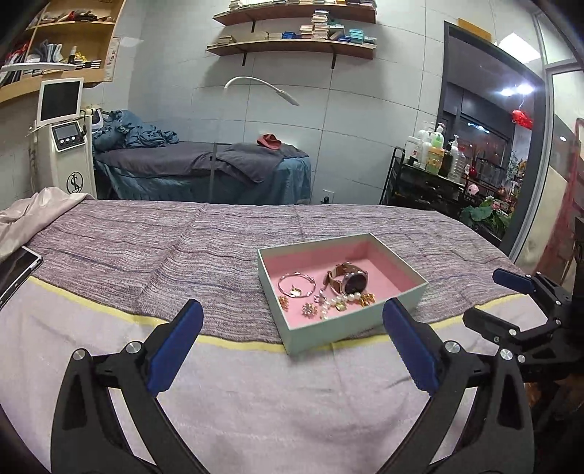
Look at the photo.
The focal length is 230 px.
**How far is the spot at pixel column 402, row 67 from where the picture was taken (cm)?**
100.2 cm

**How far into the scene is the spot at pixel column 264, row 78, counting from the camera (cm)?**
132.4 cm

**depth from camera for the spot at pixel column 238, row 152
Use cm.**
95.0 cm

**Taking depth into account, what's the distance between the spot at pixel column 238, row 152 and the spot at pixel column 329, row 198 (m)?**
0.803 m

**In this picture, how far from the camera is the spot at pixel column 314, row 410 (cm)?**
15.5 cm

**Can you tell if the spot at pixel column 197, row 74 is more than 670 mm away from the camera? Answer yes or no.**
yes

